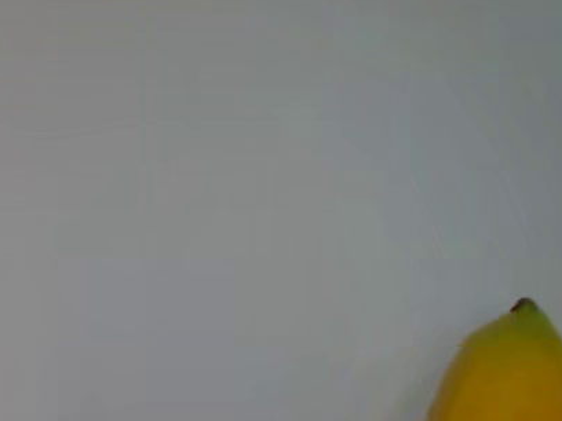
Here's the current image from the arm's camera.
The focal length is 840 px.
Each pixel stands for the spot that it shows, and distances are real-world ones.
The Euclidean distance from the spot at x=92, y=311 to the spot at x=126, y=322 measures 13mm.
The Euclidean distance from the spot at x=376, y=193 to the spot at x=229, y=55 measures 118mm.
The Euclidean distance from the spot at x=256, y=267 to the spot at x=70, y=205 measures 81mm.
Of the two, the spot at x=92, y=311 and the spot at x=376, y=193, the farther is the spot at x=376, y=193.
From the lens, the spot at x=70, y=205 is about 325mm away.
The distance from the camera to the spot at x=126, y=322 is 280mm.
